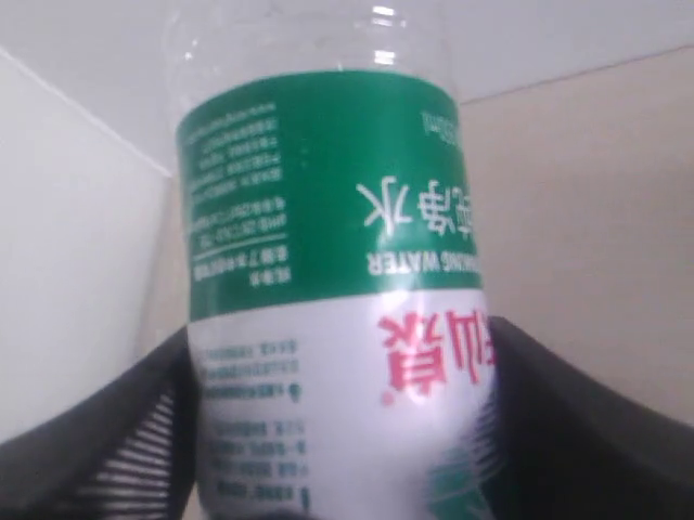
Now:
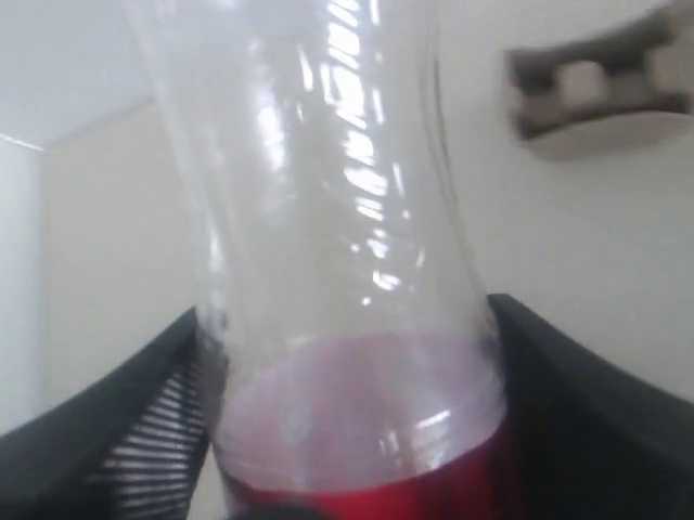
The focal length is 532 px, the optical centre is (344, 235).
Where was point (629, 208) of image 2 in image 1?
out of view
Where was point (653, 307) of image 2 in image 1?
out of view
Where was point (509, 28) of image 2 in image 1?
out of view
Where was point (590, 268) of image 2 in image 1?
out of view
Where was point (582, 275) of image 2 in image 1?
out of view
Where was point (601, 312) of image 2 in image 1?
out of view
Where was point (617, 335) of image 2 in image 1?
out of view
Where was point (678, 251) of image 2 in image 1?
out of view
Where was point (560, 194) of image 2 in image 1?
out of view
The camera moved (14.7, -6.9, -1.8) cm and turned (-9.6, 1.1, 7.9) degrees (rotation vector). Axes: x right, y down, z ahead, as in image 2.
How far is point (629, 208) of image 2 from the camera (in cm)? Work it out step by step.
Match in image 1: out of view, so can't triangulate
Estimated depth: about 33.2 cm
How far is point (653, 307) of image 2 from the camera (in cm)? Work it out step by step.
Match in image 1: out of view, so can't triangulate
Estimated depth: about 31.4 cm
